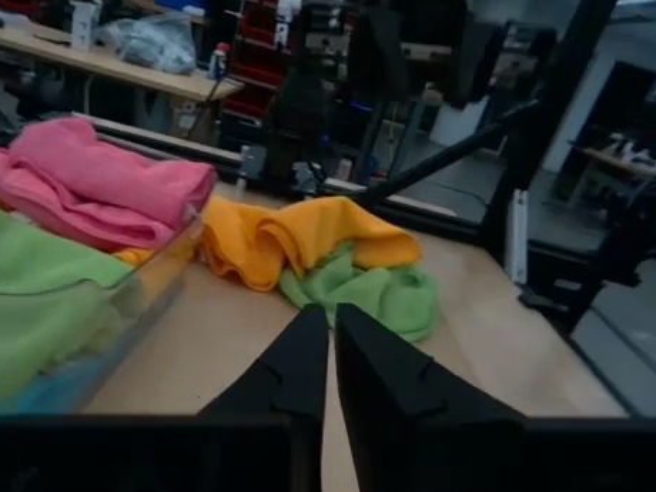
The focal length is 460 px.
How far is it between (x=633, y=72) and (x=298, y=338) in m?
6.517

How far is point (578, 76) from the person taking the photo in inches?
27.13

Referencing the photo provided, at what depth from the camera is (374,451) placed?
0.076 m

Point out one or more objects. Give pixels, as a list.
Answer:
- clear tray [170,258]

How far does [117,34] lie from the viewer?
2.144 meters

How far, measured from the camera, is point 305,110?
66.2 centimetres

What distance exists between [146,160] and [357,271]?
241 millimetres

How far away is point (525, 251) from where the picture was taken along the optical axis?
0.731 metres

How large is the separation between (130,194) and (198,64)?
95.21 inches

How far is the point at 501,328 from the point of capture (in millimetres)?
546

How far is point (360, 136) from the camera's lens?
3730 mm

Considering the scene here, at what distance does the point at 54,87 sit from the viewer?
2.347 m

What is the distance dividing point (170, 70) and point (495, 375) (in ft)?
7.170

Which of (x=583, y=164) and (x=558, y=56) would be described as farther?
(x=583, y=164)

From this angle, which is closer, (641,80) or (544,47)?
(544,47)

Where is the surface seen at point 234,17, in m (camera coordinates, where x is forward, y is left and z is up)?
(4.383, 0.904, 2.200)

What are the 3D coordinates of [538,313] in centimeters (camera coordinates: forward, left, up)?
(61.9, -27.2, -8.7)
